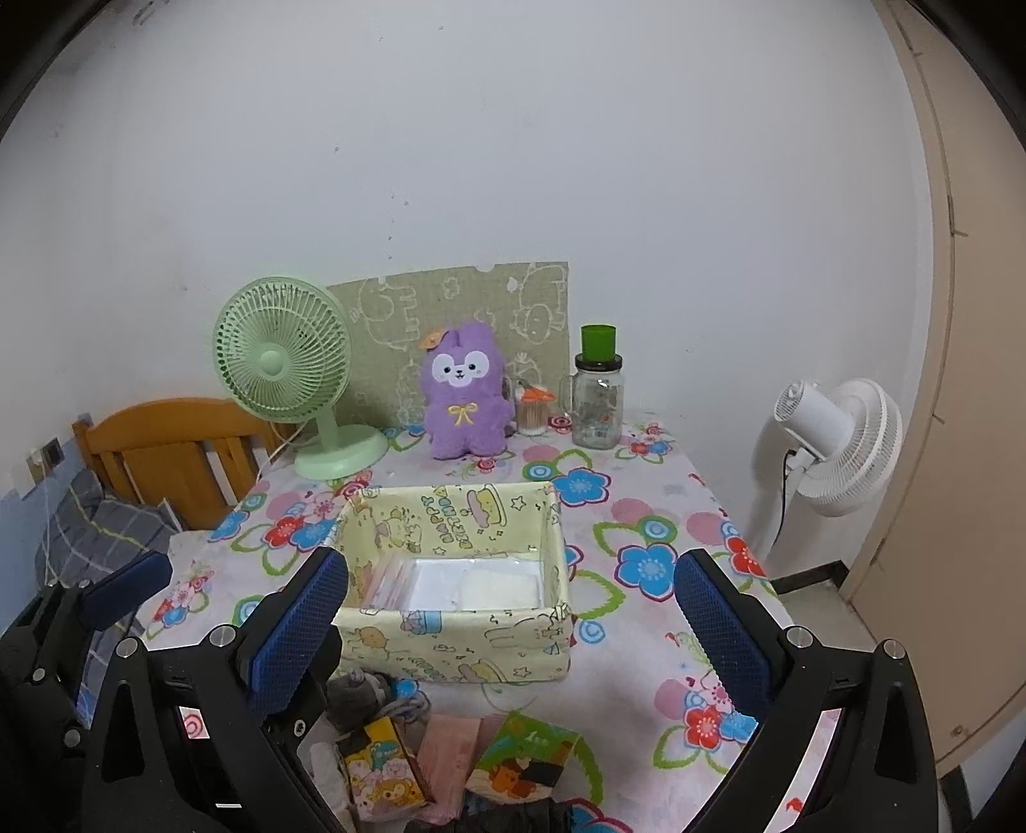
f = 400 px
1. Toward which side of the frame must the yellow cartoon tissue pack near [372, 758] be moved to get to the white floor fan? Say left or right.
Right.
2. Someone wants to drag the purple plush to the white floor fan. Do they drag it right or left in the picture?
Right.
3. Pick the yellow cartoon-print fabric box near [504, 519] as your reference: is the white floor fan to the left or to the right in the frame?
Right.
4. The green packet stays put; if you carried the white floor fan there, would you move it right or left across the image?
Left.
